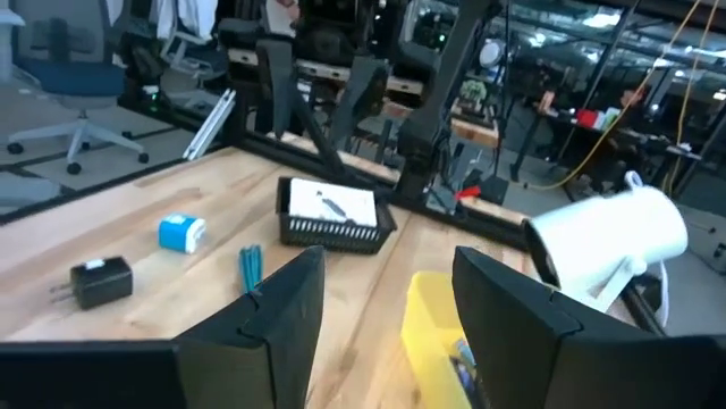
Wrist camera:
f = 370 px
Query: depth of the surface at <668, 83>
Measure in cm. Format: JSON
Result: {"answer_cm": 355.7}
Query: Is the surface at <517, 150> at less than 800 centimeters from the camera? Format: JSON
Result: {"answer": true}
Query: Relative to the camera, is the surface at <357, 207> farther off than the surface at <454, 77>? Format: JSON
Result: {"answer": false}
Query: What's the distance from my viewpoint to the surface at <335, 255>? Measure in cm. Format: JSON
Result: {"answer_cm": 48.2}
Query: How far does the surface at <370, 386> lie from the point of view of this shot? Measure in cm. Format: JSON
Result: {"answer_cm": 31.8}
Query: depth of the surface at <564, 210>
Measure in cm. Format: JSON
Result: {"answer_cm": 46.4}
Query: Taking depth into account, what's the distance between the surface at <564, 210> and the surface at <454, 77>? Measure in cm. Format: JSON
Result: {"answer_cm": 26.1}
